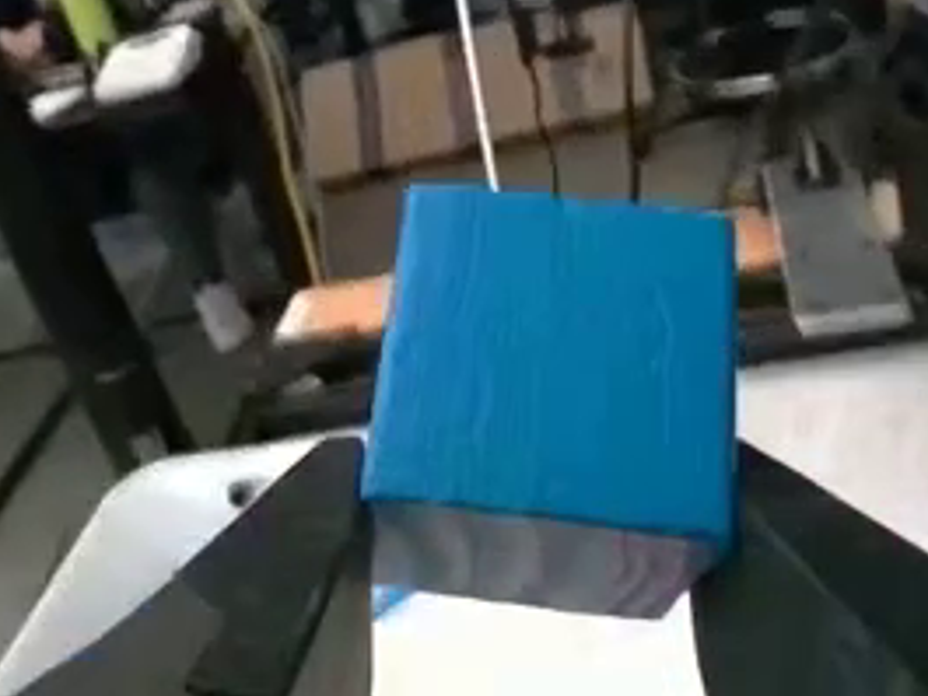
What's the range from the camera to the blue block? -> 9.4 cm.
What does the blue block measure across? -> 3.0 cm.
